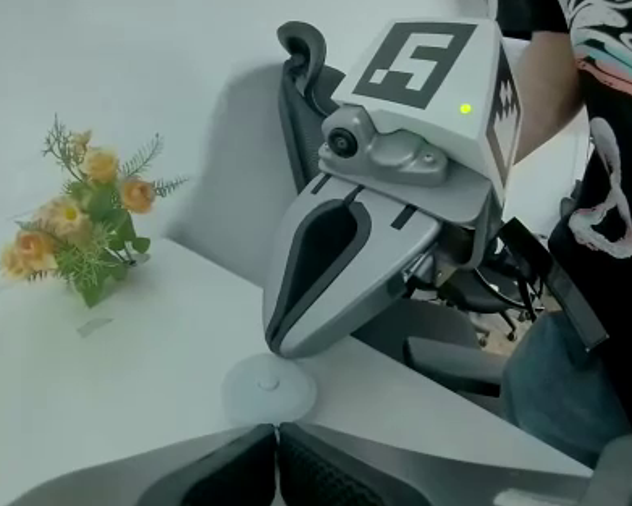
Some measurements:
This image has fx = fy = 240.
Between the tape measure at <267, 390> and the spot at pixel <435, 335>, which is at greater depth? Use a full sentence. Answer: Given the tape measure at <267, 390> and the spot at pixel <435, 335>, the farther one from the lens is the spot at pixel <435, 335>.
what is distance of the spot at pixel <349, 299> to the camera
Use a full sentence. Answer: The camera depth at the spot at pixel <349, 299> is 11.4 centimeters.
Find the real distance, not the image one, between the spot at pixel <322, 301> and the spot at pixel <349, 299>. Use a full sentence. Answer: In the real scene, the spot at pixel <322, 301> and the spot at pixel <349, 299> are separated by 1.4 centimeters, point to point.
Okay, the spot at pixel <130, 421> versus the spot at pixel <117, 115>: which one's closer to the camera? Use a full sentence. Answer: Of the spot at pixel <130, 421> and the spot at pixel <117, 115>, the shallower in depth is the spot at pixel <130, 421>.
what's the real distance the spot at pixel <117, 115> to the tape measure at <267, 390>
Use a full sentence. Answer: The actual distance between the spot at pixel <117, 115> and the tape measure at <267, 390> is close to 47.6 centimeters.
